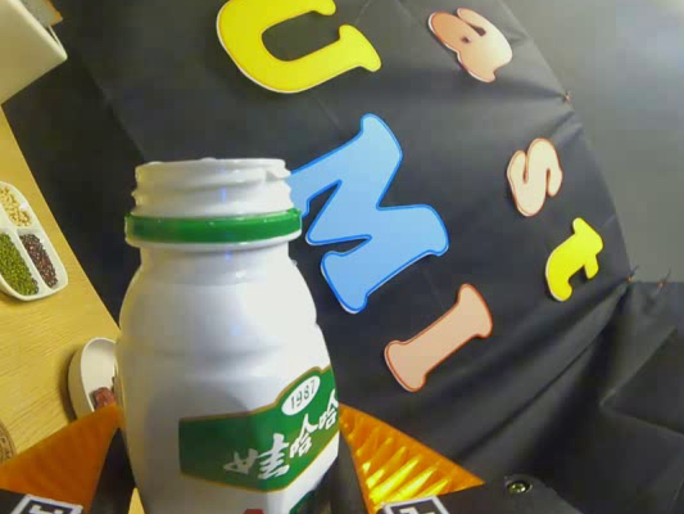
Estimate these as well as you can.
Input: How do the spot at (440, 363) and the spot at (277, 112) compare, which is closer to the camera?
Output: spot at (277, 112)
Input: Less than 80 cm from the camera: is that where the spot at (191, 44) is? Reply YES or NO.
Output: YES
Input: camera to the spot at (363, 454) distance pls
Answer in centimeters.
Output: 10.4
